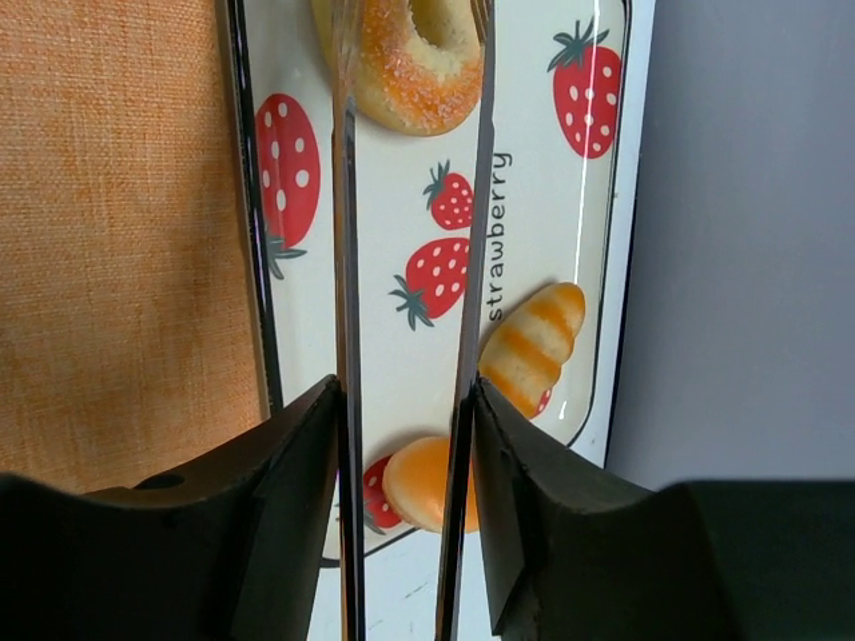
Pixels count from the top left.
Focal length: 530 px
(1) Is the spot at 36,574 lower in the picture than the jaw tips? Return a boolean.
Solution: true
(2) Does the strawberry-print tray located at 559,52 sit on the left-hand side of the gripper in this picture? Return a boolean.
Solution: false
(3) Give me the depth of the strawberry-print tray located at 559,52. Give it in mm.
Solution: 324
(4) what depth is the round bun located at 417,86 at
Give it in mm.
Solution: 229
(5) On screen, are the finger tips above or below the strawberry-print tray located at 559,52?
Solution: below
